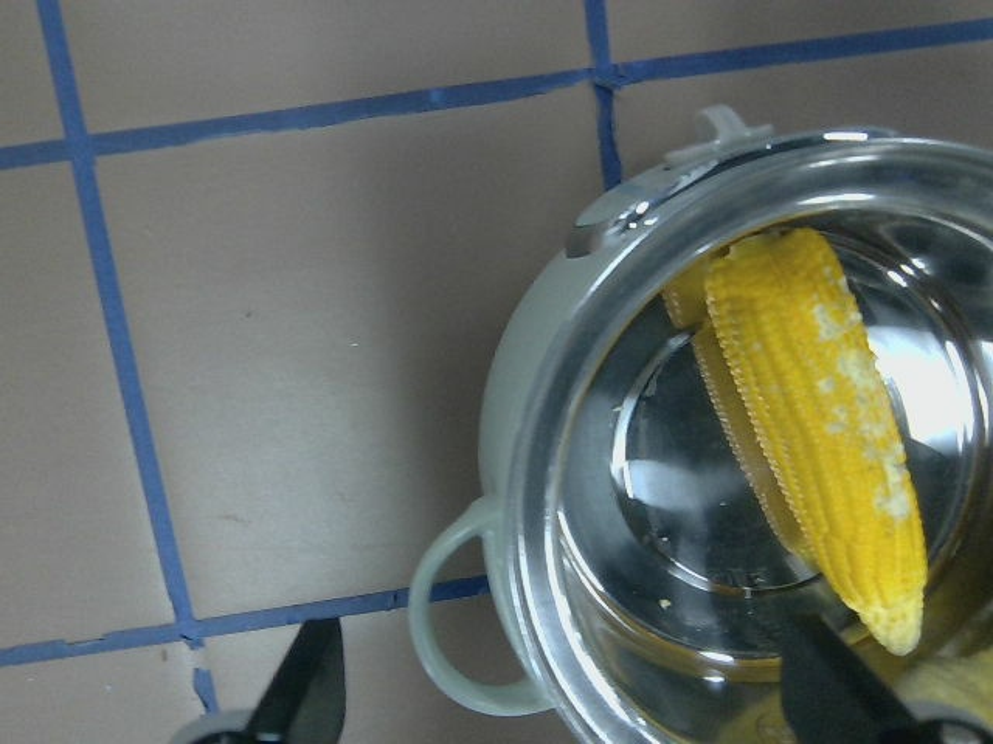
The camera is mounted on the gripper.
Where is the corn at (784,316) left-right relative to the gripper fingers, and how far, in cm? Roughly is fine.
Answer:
To line the gripper up with the corn at (784,316), it needs to move 10 cm right.
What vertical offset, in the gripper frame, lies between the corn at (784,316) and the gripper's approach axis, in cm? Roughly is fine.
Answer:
The gripper's vertical error to the corn at (784,316), expressed in its own frame, is 7 cm up.
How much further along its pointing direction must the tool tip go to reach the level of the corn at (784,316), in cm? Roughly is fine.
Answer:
To be level with the corn at (784,316), the gripper must still advance 12 cm.
